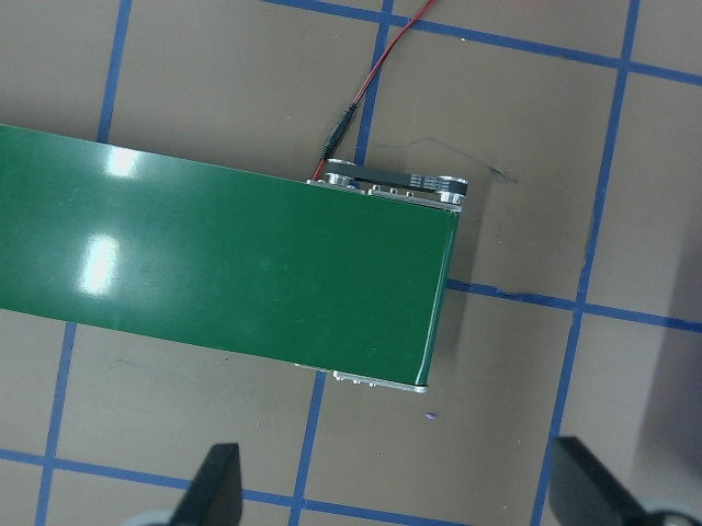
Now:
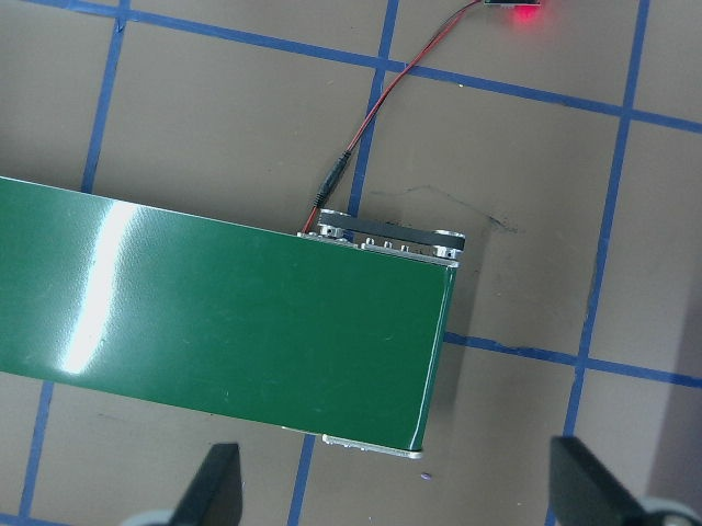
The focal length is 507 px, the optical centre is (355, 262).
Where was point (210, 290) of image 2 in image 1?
[224, 235]
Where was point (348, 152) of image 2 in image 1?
[353, 105]
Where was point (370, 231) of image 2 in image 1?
[376, 179]
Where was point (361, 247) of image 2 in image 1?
[368, 193]
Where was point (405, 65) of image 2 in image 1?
[408, 19]
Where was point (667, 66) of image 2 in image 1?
[664, 18]
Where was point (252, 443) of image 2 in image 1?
[267, 382]
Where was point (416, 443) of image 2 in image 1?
[421, 378]
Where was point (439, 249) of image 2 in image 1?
[443, 194]
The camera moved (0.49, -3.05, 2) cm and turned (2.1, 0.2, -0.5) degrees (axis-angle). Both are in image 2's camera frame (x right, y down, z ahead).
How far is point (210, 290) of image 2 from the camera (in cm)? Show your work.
In image 1: (224, 235)
Lens distortion: small
Without the rotation = (224, 235) rotated by (-2.1, -0.2, 0.5) degrees = (222, 252)
Shift in y = 252 - 290 = -38 px
Pixels from centre = 252 - 262 = -10 px
Depth = (focal length × move down - pixels from centre × move ahead) / shift = (507 × (-3.05) - (-10) × 2) / (-38) = (-1546.35 - (-20)) / (-38) = -1526.35 / (-38) = 40.2 cm
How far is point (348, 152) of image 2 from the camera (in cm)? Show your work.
In image 1: (353, 105)
Lens distortion: small
Without the rotation = (353, 105) rotated by (-2.1, -0.2, 0.5) degrees = (353, 125)
Shift in y = 125 - 152 = -27 px
Pixels from centre = 125 - 262 = -137 px
Depth = (focal length × move down - pixels from centre × move ahead) / shift = (507 × (-3.05) - (-137) × 2) / (-27) = (-1546.35 - (-274)) / (-27) = -1272.35 / (-27) = 47.1 cm
